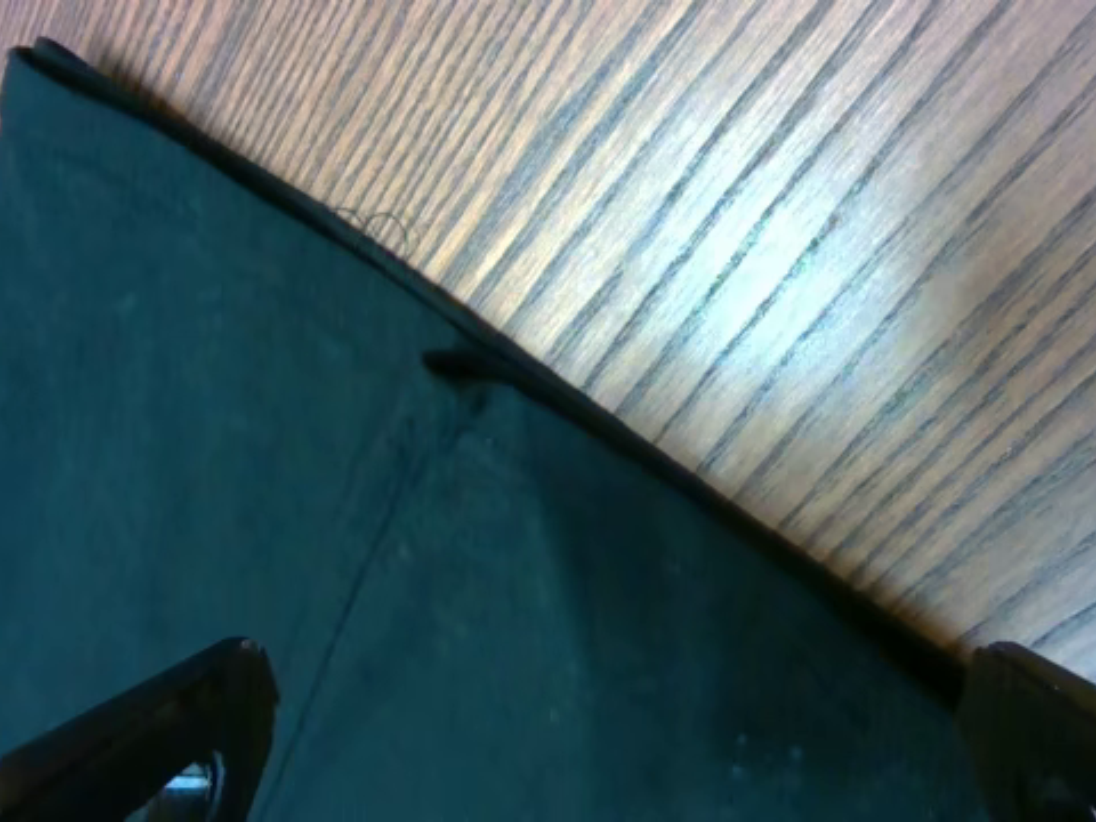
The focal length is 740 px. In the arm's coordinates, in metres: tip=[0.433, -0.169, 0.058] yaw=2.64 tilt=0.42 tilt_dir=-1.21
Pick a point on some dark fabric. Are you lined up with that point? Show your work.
Dark fabric: at (199, 471)
Spot straight below the gripper: (714, 531)
Offset right in the picture ≈ -0.142 m
Offset up in the picture ≈ 0.000 m
Picture right, in the arm's axes = (cos(yaw), sin(yaw)) = (cos(2.64), sin(2.64)) = (-0.877, 0.481)
Picture up, in the arm's axes = (-sin(yaw), cos(yaw)) = (-0.481, -0.877)
Move = offset right × picture right + offset up × picture up = -0.142 × (-0.877, 0.481) + 0.000 × (-0.481, -0.877) = (0.125, -0.068) m
Goal = tip + move = (0.433, -0.169) + (0.125, -0.068) = (0.558, -0.237) m
Length of the move = √(0.125² + (-0.068)²) = 0.142 m
Lined up (within 0.02 m)? 0.142 ≥ 0.02, so no
